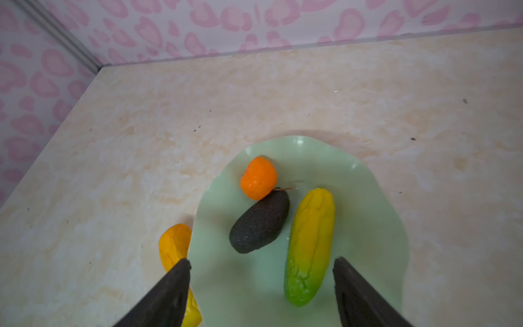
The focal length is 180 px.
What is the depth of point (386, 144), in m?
0.272
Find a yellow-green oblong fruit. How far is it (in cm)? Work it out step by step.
Location: (313, 224)
Edges: (289, 244), (330, 250)
Size in pixels = sqrt((330 - 289)**2 + (250 - 244)**2) = 41 px
Physical size ~ 4.3 cm
Distance from the camera = focal length * physical size / size in pixels = 180 * 4.3 / 41 = 18.9 cm
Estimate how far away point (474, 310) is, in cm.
18.2
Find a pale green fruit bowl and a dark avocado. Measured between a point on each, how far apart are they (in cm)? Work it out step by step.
Pale green fruit bowl: at (237, 283), depth ~ 21.7 cm
Dark avocado: at (257, 228), depth ~ 21.4 cm
Difference in the image plane ~ 6.6 cm
Depth difference = 21.7 - 21.4 = 0.3 cm
Straight-line distance = sqrt(difference in the image plane**2 + depth difference**2) = sqrt(6.6**2 + 0.3**2) = 6.6 cm
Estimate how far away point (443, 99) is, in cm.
28.1
